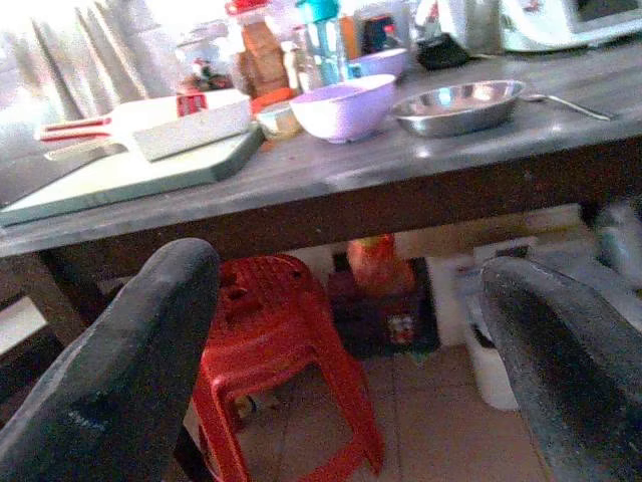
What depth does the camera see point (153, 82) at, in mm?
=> 1085 mm.
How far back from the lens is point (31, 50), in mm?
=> 1001 mm.
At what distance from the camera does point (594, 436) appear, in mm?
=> 65 mm.
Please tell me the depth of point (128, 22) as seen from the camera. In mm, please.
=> 1019 mm.
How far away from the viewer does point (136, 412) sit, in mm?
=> 62 mm.
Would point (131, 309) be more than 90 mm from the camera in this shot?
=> No.
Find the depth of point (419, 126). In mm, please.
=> 444 mm.
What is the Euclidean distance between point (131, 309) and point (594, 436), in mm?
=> 78 mm.
